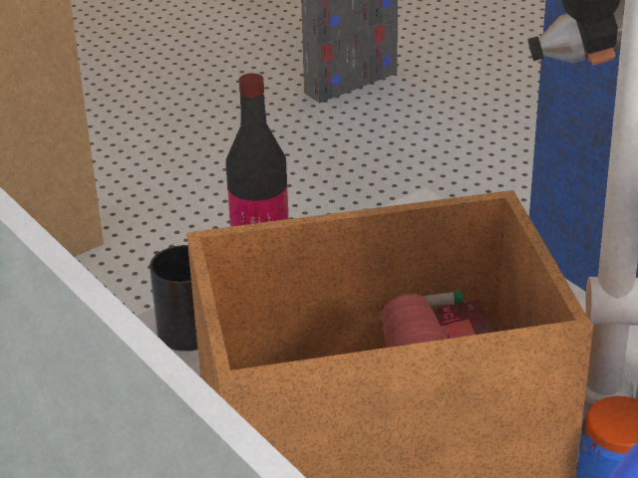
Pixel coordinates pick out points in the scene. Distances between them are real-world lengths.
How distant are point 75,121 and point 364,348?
1390 mm

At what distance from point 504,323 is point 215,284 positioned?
35.5 centimetres

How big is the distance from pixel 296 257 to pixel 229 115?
2016mm

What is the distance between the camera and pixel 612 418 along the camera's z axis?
4.814ft

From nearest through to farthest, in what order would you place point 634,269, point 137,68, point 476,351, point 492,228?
1. point 476,351
2. point 634,269
3. point 492,228
4. point 137,68

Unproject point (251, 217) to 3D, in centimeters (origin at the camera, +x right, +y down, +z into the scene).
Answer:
(-8.4, -2.7, 174.2)

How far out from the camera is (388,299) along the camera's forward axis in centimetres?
164.4

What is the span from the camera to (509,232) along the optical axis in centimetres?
159.6

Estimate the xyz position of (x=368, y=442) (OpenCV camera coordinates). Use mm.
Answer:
(51, 209, 1426)

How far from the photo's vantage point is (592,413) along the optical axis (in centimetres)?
147.4

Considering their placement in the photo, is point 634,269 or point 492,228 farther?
point 492,228

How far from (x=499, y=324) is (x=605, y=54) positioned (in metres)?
0.357

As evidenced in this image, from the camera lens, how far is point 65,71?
2.821m

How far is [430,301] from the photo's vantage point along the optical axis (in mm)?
1597

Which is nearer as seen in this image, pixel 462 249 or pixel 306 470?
pixel 306 470

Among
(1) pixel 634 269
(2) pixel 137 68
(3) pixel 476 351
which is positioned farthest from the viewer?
(2) pixel 137 68

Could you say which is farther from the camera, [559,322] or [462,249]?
[462,249]

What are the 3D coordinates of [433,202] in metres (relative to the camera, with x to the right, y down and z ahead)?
(0.131, -0.042, 1.588)

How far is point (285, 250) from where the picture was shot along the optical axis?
1574mm

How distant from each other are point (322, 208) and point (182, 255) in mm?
1473

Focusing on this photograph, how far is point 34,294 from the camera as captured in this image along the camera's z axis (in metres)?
1.033

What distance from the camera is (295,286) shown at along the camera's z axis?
5.268 feet

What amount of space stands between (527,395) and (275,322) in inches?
13.28
